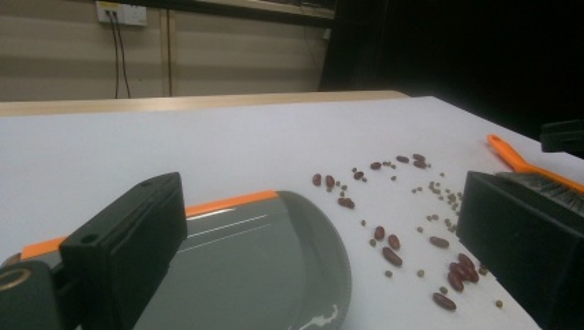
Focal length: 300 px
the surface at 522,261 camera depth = 6.8 cm
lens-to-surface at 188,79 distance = 146.3 cm
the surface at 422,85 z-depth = 114.9 cm
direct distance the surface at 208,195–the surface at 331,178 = 12.3 cm
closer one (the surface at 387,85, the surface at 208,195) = the surface at 208,195
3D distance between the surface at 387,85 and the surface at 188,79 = 95.5 cm
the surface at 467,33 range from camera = 95.5 cm
